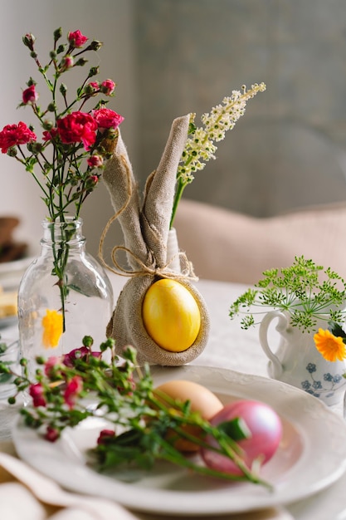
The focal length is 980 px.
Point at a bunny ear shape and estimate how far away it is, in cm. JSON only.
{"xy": [163, 192], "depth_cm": 76.9}
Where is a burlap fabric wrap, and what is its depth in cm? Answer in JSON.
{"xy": [148, 247], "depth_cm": 77.1}
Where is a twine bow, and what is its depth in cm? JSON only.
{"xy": [143, 265], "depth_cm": 75.5}
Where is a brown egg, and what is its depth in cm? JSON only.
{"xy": [197, 404], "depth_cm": 64.7}
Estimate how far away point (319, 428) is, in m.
0.67
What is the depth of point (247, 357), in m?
0.89
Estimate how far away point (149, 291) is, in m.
0.75
